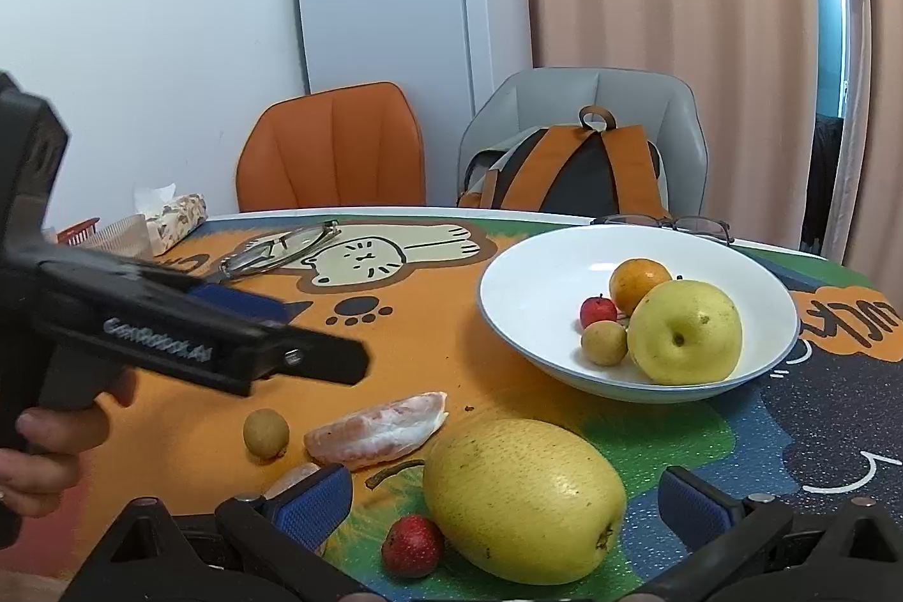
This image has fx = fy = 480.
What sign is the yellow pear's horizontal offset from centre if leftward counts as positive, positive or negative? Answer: negative
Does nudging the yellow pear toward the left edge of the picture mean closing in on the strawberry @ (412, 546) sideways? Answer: yes
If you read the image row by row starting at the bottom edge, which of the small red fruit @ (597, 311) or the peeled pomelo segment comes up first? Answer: the peeled pomelo segment
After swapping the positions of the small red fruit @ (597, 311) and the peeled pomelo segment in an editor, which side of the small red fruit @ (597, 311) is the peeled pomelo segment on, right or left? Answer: right
